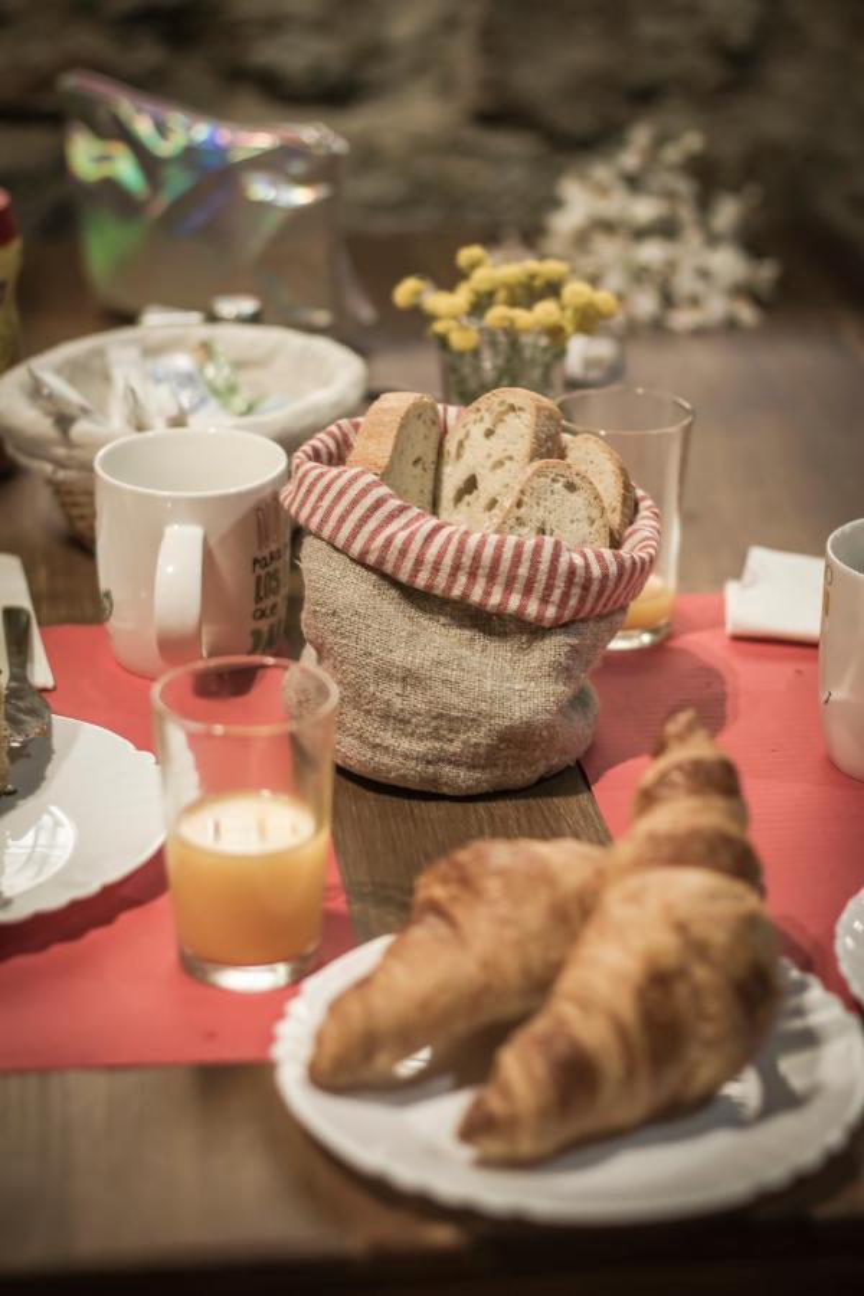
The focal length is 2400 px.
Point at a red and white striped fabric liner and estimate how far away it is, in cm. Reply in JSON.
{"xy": [460, 549], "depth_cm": 98.7}
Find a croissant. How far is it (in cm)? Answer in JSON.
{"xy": [635, 1017], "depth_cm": 79.2}
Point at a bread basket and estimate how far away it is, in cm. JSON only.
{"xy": [452, 628], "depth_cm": 101.1}
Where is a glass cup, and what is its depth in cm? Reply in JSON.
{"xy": [246, 815], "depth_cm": 89.4}
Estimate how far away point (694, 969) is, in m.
0.803
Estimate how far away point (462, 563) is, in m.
0.988
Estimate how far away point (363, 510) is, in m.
1.004
